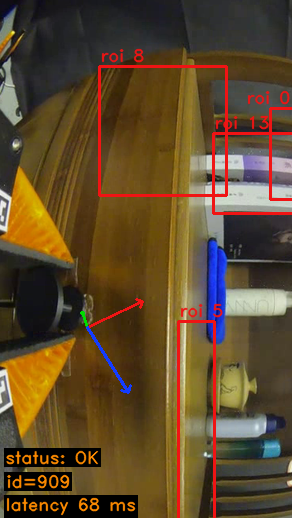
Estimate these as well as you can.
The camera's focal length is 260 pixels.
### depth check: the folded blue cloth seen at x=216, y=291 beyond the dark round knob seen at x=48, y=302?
yes

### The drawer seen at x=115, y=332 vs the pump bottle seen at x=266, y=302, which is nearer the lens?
the drawer

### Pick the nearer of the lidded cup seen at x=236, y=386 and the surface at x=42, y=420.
the surface at x=42, y=420

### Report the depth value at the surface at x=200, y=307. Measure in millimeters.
243mm

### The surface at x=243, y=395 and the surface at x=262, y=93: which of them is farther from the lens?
the surface at x=262, y=93

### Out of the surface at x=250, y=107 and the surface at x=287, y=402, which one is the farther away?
the surface at x=250, y=107

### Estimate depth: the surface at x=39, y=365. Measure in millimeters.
96mm

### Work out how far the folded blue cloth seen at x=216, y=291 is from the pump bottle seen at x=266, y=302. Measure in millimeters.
107mm

